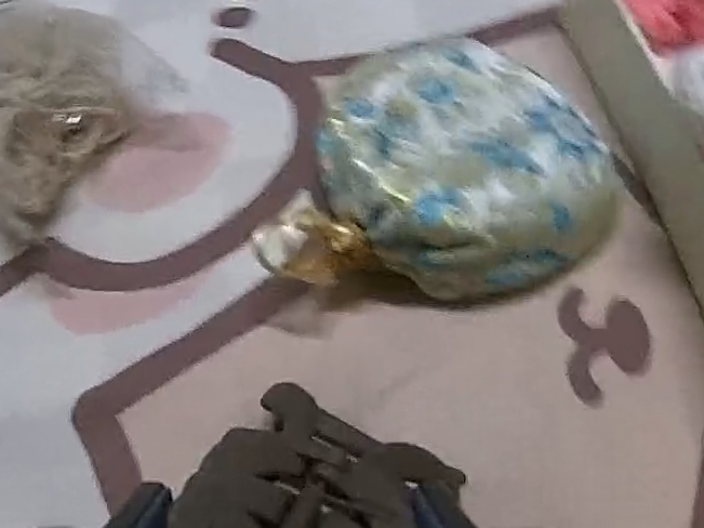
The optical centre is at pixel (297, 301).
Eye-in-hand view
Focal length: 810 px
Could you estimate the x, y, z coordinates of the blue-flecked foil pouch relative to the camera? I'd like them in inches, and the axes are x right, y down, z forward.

[1.8, -1.4, 8.3]

